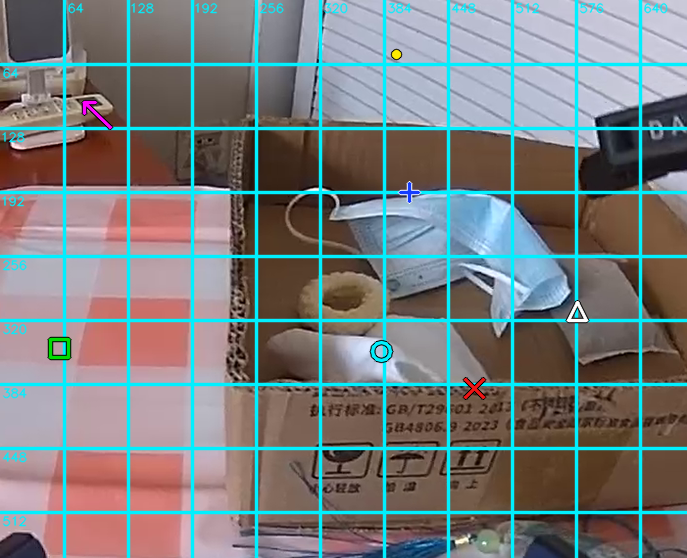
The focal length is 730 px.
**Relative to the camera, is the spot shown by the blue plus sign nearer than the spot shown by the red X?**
No

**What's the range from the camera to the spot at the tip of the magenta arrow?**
70.3 cm

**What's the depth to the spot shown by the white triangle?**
36.9 cm

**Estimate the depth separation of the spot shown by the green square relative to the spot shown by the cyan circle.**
9.0 cm

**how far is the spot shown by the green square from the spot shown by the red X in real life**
21.6 cm

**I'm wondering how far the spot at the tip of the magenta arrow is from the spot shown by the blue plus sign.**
40.0 cm

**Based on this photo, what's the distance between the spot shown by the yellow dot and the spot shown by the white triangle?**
59.9 cm

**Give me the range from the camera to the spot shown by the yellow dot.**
88.6 cm

